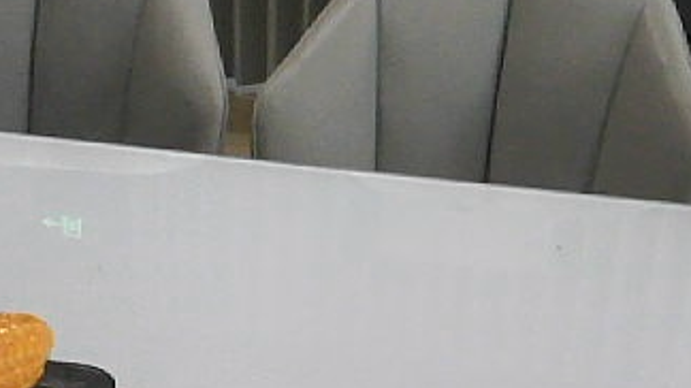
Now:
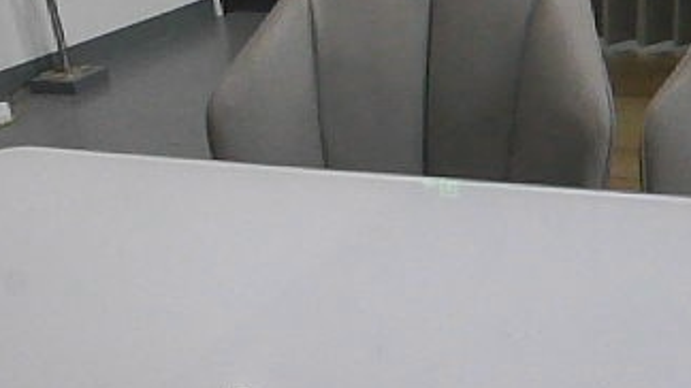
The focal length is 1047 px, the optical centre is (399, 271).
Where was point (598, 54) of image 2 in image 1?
[215, 44]
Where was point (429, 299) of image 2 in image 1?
[14, 237]
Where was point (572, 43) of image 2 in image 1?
[187, 24]
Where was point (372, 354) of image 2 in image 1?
out of view
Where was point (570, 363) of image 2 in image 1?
[162, 291]
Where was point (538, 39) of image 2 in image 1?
[153, 18]
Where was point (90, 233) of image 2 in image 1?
out of view
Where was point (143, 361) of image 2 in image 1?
out of view
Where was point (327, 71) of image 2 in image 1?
out of view
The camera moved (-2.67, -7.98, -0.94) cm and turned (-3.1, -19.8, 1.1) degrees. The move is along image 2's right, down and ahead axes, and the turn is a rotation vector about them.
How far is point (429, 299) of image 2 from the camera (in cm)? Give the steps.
In image 1: (14, 237)
Lens distortion: small
With the camera's turn undone = (14, 237) rotated by (3.1, 19.8, -1.1) degrees = (390, 187)
Shift in y = 187 - 299 = -112 px
Pixels from centre = 187 - 271 = -84 px
Depth = (focal length * move down - pixels from centre * move ahead) / shift = (1047 * (-7.98) - (-84) * (-0.94)) / (-112) = (-8355.06 - 78.96) / (-112) = -8434.02 / (-112) = 75.3 cm
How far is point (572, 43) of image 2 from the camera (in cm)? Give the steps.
In image 1: (187, 24)
Lens distortion: small
With the camera's turn undone = (187, 24) rotated by (3.1, 19.8, -1.1) degrees = (547, -34)
Shift in y = -34 - 43 = -77 px
Pixels from centre = -34 - 271 = -305 px
Depth = (focal length * move down - pixels from centre * move ahead) / shift = (1047 * (-7.98) - (-305) * (-0.94)) / (-77) = (-8355.06 - 286.7) / (-77) = -8641.76 / (-77) = 112.2 cm
